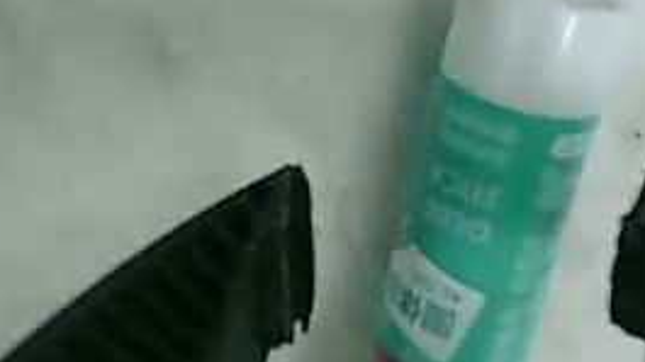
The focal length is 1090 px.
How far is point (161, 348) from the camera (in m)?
0.103
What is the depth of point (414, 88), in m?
0.146
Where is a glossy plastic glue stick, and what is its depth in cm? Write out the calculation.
Location: (529, 61)
Edges: (391, 258), (544, 299)
Apparent size = sqrt((544 - 391)^2 + (299 - 258)^2) = 158 px
Real size ≈ 2.0 cm
Depth = focal length * real size / apparent size = 1090 * 2.0 / 158 = 13.8 cm
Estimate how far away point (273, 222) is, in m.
0.124
